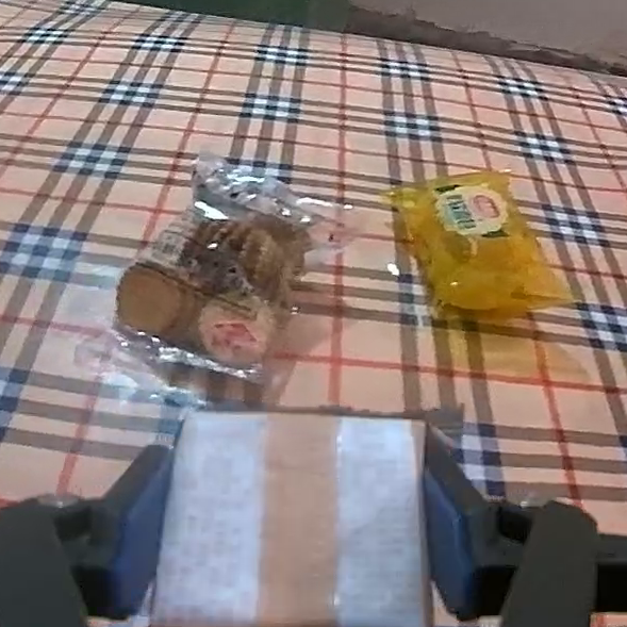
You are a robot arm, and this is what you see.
**Question:** I'm wondering whether the yellow packet at 469,237 is less wide than 10 cm. Answer yes or no.
**Answer:** yes

